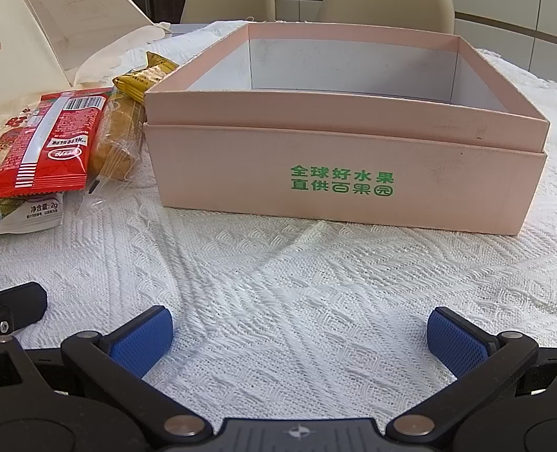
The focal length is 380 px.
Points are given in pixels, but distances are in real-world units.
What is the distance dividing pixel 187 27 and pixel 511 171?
2.472 feet

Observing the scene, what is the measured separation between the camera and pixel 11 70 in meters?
0.363

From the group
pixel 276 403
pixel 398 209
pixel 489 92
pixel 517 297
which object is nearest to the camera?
pixel 276 403

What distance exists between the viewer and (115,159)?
0.736 ft

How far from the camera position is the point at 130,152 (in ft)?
0.756

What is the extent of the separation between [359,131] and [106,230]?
0.144 meters

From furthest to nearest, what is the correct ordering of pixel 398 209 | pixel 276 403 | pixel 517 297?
pixel 398 209, pixel 517 297, pixel 276 403

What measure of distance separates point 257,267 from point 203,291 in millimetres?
27

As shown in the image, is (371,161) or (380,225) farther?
(380,225)

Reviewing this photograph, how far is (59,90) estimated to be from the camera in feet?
1.282

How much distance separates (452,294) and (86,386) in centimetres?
14.5

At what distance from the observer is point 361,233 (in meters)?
0.191

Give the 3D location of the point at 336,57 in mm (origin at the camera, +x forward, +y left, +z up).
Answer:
(326, -51, 153)

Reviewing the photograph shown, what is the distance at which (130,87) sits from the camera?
0.271m

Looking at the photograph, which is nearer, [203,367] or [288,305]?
[203,367]

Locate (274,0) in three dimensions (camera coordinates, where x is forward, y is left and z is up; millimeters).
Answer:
(1294, 24, 850)

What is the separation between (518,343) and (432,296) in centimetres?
8.0

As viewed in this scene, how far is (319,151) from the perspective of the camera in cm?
17.5

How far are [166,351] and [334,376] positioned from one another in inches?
2.41

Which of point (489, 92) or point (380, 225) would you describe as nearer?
point (380, 225)

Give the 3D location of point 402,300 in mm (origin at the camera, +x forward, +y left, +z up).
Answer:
(157, -52, -32)

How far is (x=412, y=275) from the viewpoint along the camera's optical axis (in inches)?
6.56

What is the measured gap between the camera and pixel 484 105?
0.759ft
